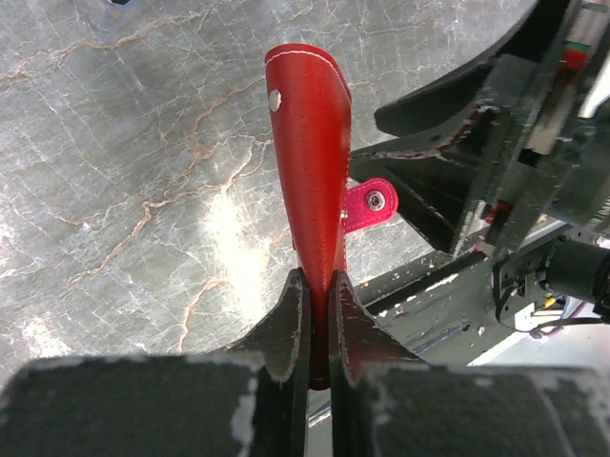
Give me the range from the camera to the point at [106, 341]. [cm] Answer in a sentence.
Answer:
The distance from the camera to the point at [106, 341] is 26 cm.
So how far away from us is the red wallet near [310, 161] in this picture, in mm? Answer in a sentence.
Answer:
The distance between the lens and the red wallet near [310, 161] is 123 mm.
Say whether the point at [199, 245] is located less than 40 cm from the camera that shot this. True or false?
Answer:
true
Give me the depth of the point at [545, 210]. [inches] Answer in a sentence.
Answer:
The distance between the lens and the point at [545, 210] is 6 in.
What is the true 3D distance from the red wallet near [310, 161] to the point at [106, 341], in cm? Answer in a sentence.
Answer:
Measured in 3D, the distance from the red wallet near [310, 161] to the point at [106, 341] is 20 cm.
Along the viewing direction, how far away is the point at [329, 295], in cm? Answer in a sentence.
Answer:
From the lens, the point at [329, 295] is about 12 cm away.
